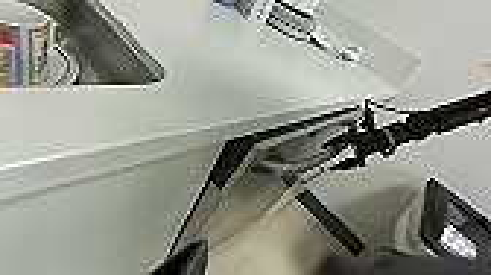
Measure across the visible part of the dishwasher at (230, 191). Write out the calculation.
True size ≈ 47.0 cm
Edge pixels: (179, 235), (322, 115)
Size in the image = √((322 − 179)² + (235 − 115)²) = 187 px
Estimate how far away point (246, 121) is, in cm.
42.2
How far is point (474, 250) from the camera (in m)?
0.831
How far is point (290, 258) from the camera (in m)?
1.382
